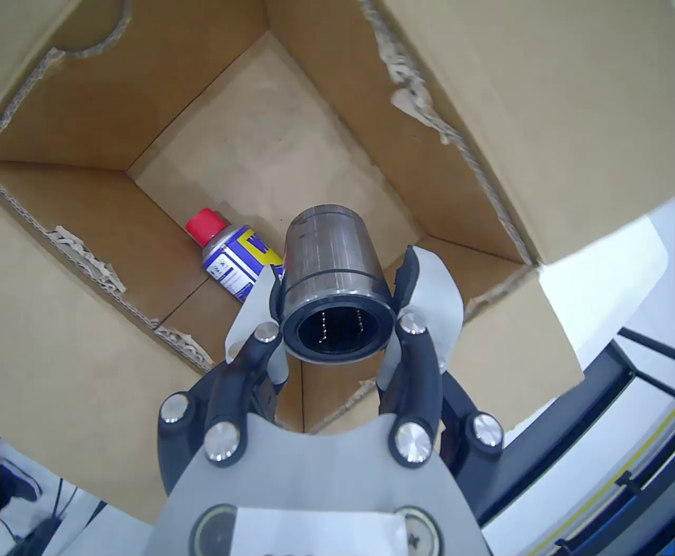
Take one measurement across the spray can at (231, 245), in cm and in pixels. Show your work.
Physical span ~ 6.2 cm
Opposite edges: (206, 272), (249, 228)
Apparent span = sqrt((249 - 206)**2 + (272 - 228)**2) = 62 px
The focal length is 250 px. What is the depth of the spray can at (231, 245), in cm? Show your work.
Depth = focal length * physical span / apparent span = 250 * 6.2 / 62 = 25.0 cm
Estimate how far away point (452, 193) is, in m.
0.20
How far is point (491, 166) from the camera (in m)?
0.14
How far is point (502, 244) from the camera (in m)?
0.18
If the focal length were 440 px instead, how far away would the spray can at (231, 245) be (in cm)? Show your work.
Depth = focal length * physical span / apparent span = 440 * 6.2 / 62 = 44.0 cm
